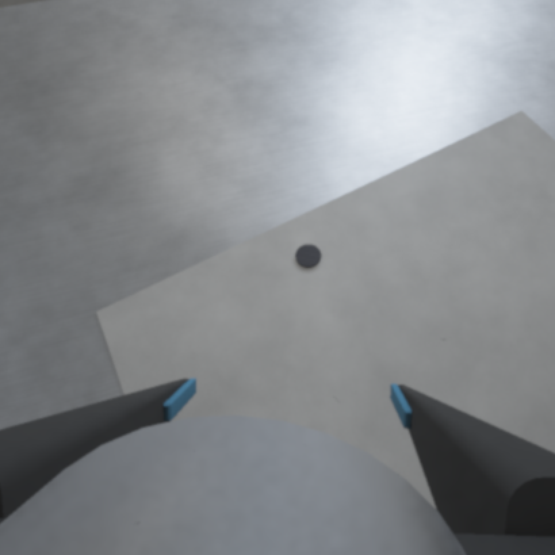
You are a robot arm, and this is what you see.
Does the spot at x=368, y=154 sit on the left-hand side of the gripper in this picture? no
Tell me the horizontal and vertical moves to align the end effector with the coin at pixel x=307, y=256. right 0.0 cm, up 4.8 cm
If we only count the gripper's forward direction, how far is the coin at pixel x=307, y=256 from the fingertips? 12.8 cm
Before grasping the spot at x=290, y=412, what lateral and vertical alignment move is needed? left 0.9 cm, down 4.8 cm
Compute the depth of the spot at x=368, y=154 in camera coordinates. 29.6 cm
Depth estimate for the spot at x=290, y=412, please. 21.2 cm
